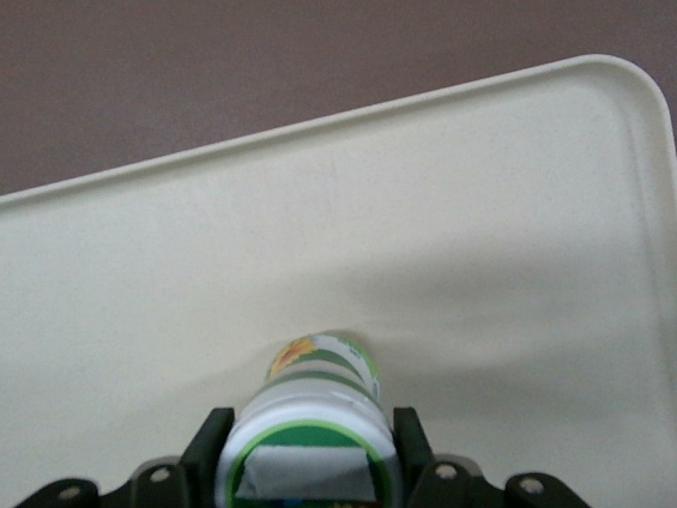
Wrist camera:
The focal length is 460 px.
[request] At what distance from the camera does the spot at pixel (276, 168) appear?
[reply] about 8.6 inches
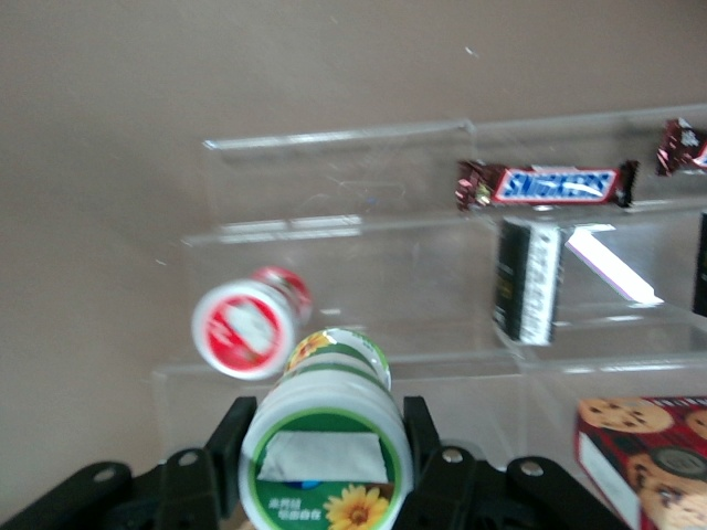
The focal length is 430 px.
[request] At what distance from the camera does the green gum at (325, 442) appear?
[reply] about 5.0 inches
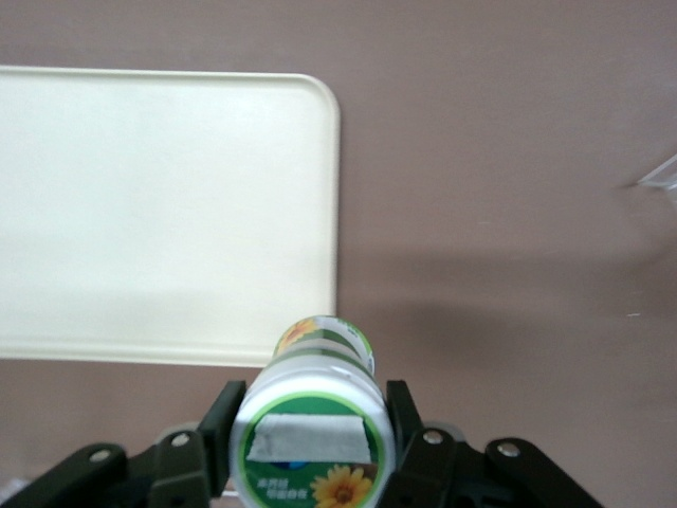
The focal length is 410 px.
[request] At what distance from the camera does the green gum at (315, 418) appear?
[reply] about 5.0 inches
